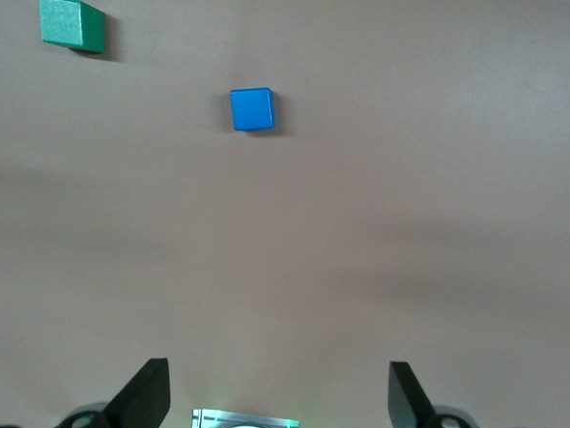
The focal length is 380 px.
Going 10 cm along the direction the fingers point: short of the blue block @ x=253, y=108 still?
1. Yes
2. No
1.
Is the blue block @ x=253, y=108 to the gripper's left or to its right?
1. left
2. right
1.
